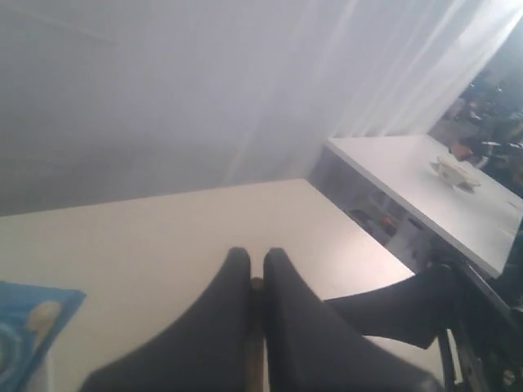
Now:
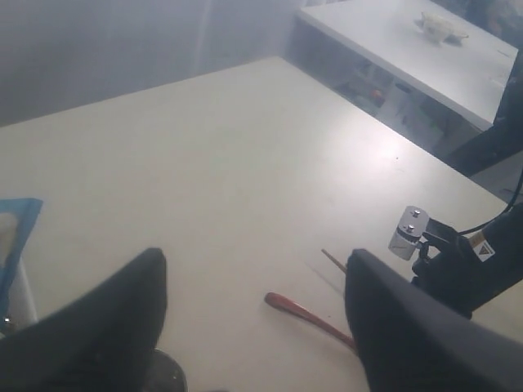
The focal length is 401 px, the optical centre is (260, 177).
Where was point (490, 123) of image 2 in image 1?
[498, 271]
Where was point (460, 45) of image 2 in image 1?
[472, 192]
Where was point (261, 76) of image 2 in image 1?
[284, 194]
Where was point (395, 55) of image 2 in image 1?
[410, 192]
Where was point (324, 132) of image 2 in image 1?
[337, 257]
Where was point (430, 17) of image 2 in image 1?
[445, 162]
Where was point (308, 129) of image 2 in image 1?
[323, 252]
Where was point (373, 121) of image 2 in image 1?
[385, 253]
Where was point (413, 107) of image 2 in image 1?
[424, 243]
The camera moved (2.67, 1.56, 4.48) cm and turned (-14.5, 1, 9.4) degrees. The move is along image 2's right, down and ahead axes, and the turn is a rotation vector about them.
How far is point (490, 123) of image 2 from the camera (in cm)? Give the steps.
Same point in image 1: (498, 271)
Lens distortion: small
Without the rotation = (498, 271) rotated by (14.5, -1, -9.4) degrees = (489, 130)
Shift in y = 130 - 123 = 7 px, too small to triangulate
Estimated depth ≈ 117.0 cm
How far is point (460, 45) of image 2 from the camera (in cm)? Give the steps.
Same point in image 1: (472, 192)
Lens distortion: small
Without the rotation = (472, 192) rotated by (14.5, -1, -9.4) degrees = (461, 54)
Shift in y = 54 - 45 = 9 px, too small to triangulate
Estimated depth ≈ 174.7 cm
